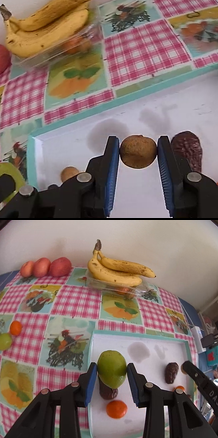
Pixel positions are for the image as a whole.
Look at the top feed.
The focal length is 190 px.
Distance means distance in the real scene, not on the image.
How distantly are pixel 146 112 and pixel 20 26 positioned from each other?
0.284 m

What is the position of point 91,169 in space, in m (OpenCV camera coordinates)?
(-0.009, 0.029, 0.089)

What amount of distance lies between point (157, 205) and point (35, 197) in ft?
0.533

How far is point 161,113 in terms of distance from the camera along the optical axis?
23.1 cm

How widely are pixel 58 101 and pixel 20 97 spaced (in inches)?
4.05

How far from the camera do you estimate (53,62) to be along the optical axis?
0.352 metres

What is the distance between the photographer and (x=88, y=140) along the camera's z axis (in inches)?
9.94

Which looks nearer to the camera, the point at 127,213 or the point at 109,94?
the point at 127,213

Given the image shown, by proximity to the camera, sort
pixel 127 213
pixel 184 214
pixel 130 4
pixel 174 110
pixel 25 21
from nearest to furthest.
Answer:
1. pixel 184 214
2. pixel 127 213
3. pixel 174 110
4. pixel 25 21
5. pixel 130 4

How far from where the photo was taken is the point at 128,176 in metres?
0.214

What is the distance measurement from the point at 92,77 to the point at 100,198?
0.241m

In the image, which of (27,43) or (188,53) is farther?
(27,43)

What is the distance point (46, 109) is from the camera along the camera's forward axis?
30.2 cm

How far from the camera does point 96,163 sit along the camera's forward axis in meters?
0.092

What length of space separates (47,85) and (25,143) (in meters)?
0.109

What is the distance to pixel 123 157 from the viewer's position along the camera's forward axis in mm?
122

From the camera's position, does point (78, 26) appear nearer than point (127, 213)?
No

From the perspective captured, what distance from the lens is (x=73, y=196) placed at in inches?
2.66

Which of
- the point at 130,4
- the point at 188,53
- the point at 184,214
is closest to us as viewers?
the point at 184,214

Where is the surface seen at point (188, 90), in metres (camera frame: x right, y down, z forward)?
(0.103, -0.023, 0.229)

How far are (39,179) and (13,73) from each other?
0.270 meters

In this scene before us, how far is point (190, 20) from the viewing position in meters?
0.285

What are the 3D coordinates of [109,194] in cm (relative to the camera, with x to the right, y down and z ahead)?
(-0.1, 3.6, 7.4)
